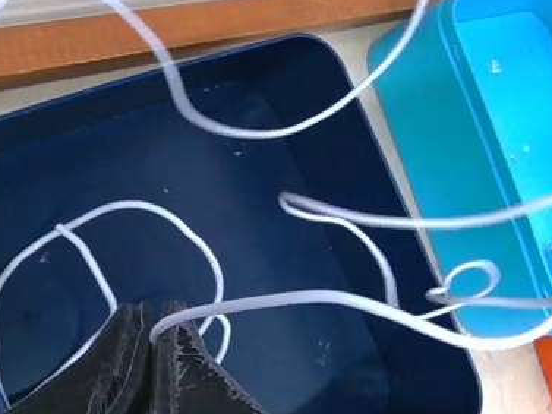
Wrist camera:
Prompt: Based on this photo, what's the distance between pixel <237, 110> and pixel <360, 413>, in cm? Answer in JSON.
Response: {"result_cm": 15.9}

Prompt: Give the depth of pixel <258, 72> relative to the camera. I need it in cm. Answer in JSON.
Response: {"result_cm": 30.2}

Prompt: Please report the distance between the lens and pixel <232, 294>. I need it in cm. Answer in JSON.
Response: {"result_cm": 28.7}

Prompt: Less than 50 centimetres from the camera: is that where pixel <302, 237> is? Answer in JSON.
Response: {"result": true}

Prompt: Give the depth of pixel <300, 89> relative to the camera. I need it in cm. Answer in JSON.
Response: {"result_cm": 29.8}

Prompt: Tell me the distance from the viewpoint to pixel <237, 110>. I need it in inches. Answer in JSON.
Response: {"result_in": 12.2}

